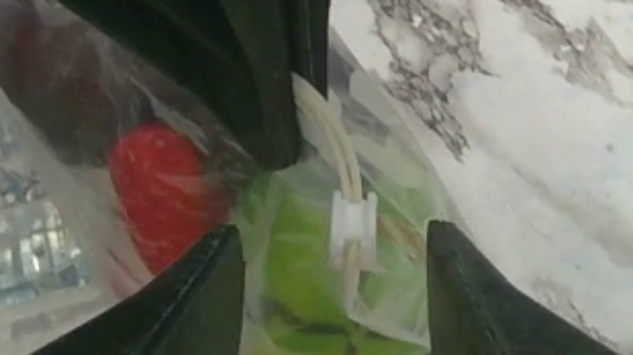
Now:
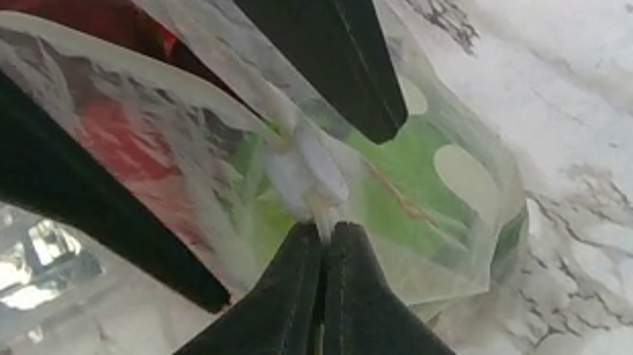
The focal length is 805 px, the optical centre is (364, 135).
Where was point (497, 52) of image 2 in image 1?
[483, 164]
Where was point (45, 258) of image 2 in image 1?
[29, 267]
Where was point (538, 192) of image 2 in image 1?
hidden
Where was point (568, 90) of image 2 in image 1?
[543, 210]
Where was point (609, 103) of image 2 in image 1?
[579, 227]
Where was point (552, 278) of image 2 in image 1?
out of view
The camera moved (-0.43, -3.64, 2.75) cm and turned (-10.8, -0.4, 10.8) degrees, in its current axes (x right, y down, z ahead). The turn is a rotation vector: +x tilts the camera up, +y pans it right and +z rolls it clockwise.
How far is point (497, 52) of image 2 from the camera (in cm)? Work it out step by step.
In image 1: (483, 164)
Lens distortion: small
Without the rotation = (483, 164) rotated by (10.8, 0.4, -10.8) degrees = (479, -12)
Parallax in y = -12 - 52 = -64 px
Pixels from centre = -12 - 135 = -147 px
Depth = (focal length * move down - pixels from centre * move ahead) / parallax = (805 * (-3.64) - (-147) * 2.75) / (-64) = (-2930.2 - (-404.25)) / (-64) = -2525.95 / (-64) = 39.5 cm
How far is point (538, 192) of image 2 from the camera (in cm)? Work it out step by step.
In image 1: hidden, so can't triangulate
Depth: about 37.3 cm
